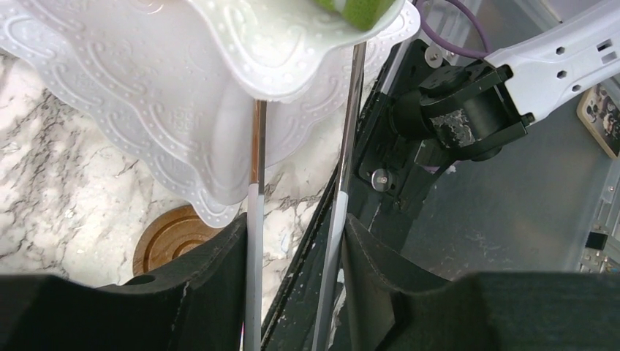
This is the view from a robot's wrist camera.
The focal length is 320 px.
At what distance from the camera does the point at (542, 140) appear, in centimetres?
Depth: 52cm.
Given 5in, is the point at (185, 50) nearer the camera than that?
No
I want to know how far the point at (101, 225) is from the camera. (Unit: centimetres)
29cm, roughly.
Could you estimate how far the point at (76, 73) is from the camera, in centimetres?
Depth: 27cm.
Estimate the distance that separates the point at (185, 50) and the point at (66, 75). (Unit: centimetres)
My estimate is 15cm.
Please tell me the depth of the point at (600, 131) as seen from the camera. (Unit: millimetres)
566mm.
